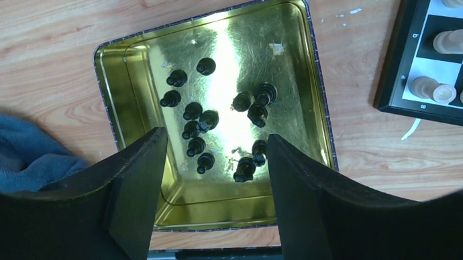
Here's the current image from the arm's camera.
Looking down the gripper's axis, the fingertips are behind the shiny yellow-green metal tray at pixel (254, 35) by 12 centimeters.
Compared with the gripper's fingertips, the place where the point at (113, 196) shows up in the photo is lower.
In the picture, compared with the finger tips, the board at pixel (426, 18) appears higher.
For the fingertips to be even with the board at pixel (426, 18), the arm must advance 10 centimeters.
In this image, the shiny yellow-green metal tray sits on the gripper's right.
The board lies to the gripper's right.
